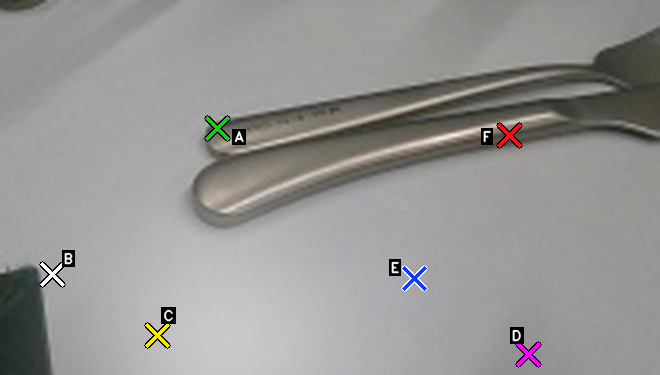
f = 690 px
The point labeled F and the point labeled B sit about 12.9 centimeters from each other.
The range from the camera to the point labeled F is 20.1 centimeters.
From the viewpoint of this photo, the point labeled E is 16.7 centimeters away.
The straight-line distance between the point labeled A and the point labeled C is 6.3 centimeters.
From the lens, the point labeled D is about 15.7 centimeters away.
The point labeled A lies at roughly 18.9 centimeters from the camera.
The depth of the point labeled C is 14.8 centimeters.
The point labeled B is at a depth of 15.5 centimeters.
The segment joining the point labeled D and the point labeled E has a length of 3.2 centimeters.
